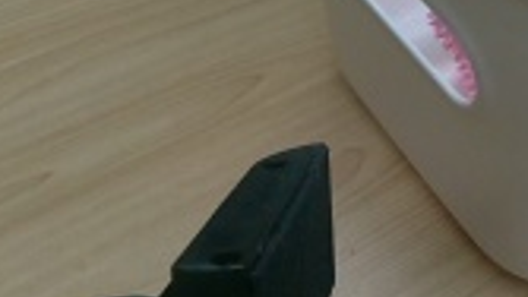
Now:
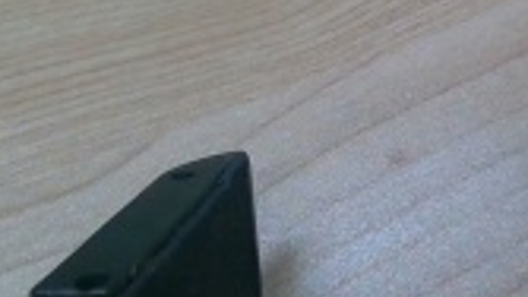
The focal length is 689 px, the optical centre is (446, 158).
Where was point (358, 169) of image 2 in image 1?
out of view
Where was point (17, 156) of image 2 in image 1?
out of view
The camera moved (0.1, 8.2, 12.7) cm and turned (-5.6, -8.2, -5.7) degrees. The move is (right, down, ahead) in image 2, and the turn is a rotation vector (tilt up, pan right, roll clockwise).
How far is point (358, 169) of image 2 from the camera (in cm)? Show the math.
In image 1: out of view, so can't triangulate
Estimated depth ~ 11.5 cm
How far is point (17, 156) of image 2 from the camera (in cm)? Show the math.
In image 1: out of view, so can't triangulate
Estimated depth ~ 11.5 cm
